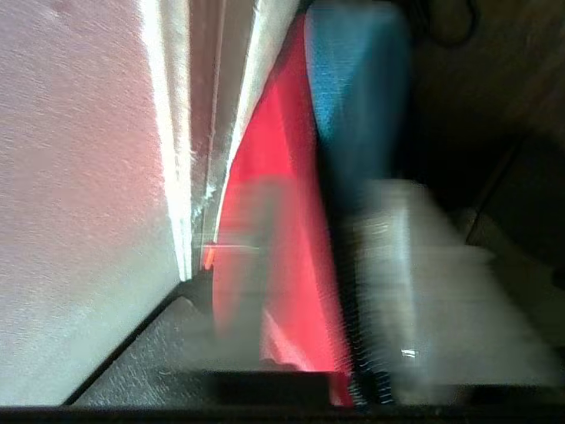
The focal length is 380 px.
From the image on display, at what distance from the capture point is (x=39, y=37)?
0.153 meters

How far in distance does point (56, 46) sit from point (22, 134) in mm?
46

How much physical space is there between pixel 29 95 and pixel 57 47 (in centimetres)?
2.4

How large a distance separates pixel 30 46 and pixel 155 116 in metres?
0.101

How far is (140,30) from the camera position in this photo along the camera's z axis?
0.629 ft

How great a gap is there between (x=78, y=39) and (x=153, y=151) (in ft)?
0.392

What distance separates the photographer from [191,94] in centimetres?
25.2

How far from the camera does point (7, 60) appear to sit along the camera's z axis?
5.87 inches

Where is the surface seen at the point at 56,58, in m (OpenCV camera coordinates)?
(-0.097, -0.066, 0.165)

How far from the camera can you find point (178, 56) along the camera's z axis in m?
0.220

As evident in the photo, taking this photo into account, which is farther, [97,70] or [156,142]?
[156,142]

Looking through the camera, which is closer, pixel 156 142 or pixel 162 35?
pixel 162 35

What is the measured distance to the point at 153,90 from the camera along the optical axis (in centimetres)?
23.1

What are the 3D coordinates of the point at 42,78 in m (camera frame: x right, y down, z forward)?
(-0.103, -0.058, 0.167)

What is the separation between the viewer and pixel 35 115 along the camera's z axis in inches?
6.98

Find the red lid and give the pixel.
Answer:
(278,177)

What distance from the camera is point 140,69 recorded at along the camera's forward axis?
0.691 feet
